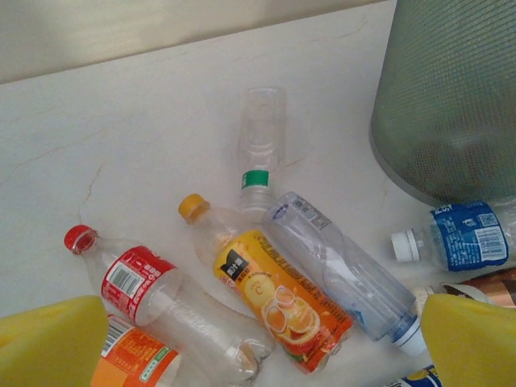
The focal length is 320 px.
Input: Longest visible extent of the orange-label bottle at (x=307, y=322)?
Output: Around 12.2 cm.
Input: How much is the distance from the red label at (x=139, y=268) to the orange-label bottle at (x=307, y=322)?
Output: Around 15.8 cm.
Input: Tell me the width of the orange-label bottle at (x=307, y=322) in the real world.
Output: Around 5.4 cm.
